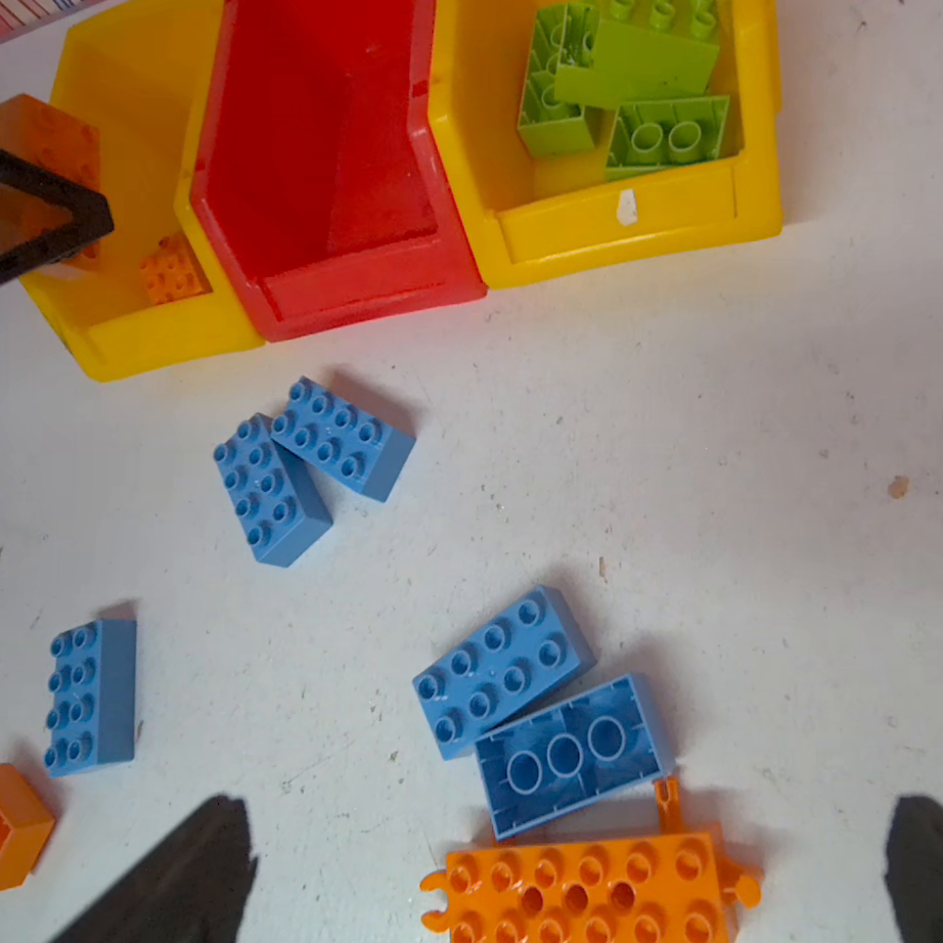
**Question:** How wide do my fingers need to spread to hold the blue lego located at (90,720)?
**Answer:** 4.0 cm.

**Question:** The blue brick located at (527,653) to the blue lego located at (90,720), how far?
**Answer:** 22.3 cm.

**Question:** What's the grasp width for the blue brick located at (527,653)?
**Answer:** 3.2 cm.

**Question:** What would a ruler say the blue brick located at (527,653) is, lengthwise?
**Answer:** 6.6 cm.

